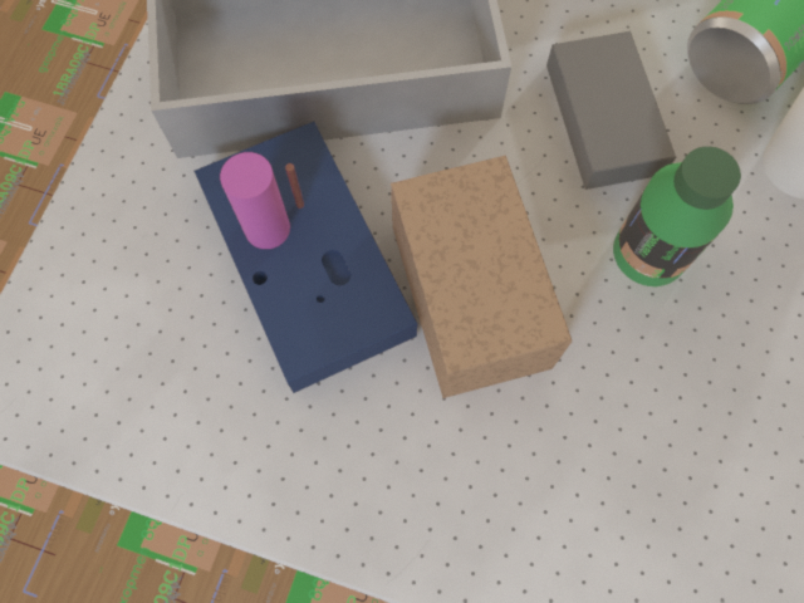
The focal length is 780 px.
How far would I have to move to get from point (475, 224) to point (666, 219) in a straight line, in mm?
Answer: 103
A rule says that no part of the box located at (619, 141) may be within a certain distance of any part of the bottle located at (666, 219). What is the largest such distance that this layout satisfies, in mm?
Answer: 27
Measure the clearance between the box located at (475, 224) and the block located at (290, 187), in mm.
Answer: 4
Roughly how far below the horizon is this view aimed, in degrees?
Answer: 71
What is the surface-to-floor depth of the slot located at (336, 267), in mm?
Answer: 5
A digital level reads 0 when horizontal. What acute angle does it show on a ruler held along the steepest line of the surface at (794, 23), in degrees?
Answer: 28
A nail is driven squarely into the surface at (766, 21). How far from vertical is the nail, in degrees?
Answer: 5
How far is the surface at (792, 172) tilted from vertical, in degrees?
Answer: 5
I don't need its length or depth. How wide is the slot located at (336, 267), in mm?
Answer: 13
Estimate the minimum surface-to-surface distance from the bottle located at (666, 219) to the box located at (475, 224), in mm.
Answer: 61
